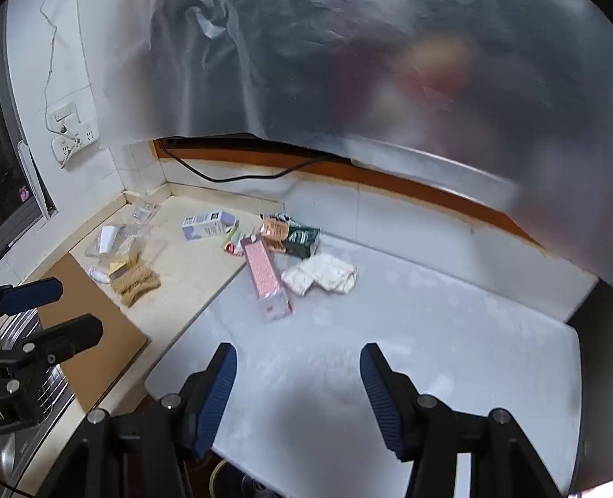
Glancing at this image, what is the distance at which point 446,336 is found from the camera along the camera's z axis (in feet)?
1.04

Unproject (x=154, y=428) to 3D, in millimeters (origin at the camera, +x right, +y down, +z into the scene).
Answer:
(-44, 50, 54)

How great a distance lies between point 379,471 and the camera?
198 mm

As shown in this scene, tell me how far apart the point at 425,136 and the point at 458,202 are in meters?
0.11

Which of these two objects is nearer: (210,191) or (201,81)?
(201,81)

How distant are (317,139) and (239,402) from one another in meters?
0.34

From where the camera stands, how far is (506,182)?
23.9cm

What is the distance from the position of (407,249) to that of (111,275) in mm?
523

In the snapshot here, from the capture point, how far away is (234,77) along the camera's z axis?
0.32 meters

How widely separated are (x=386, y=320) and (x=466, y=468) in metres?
0.23

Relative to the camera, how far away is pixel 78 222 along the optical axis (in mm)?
558

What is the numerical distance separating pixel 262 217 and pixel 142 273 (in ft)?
0.78

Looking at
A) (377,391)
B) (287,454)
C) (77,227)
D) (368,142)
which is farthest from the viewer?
(77,227)

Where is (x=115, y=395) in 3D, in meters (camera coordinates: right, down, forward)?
(-0.265, 0.194, 0.258)

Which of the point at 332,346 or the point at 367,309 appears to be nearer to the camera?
the point at 332,346

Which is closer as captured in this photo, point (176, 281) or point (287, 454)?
point (287, 454)

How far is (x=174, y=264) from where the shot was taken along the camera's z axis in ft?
1.50

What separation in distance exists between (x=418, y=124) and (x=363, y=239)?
0.763ft

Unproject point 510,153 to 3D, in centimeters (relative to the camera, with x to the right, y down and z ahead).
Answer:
(22.3, -11.1, 21.8)

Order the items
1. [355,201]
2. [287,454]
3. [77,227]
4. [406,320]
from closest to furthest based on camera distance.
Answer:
[287,454], [406,320], [355,201], [77,227]

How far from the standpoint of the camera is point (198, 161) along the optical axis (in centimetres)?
54.3

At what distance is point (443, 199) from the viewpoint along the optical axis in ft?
1.10

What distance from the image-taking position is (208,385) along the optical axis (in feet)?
0.26
